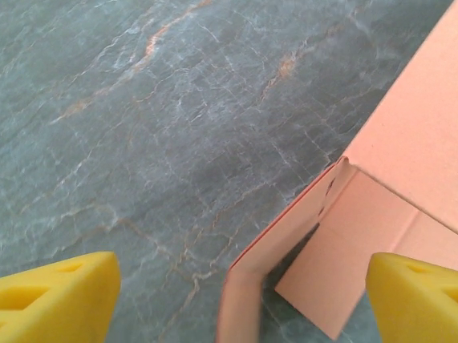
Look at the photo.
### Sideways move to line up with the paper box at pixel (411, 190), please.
Approximately 4.5 centimetres to the right.

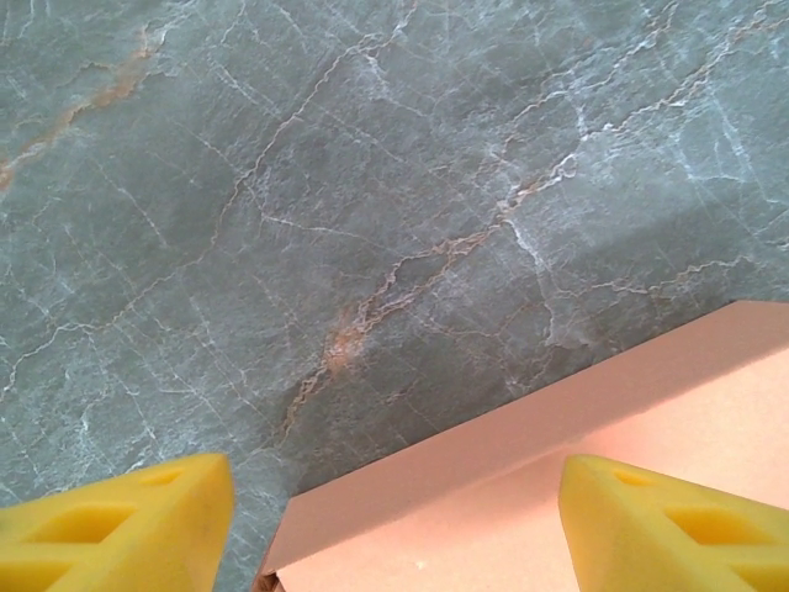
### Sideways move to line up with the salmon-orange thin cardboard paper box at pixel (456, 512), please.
Approximately 1.4 centimetres to the right.

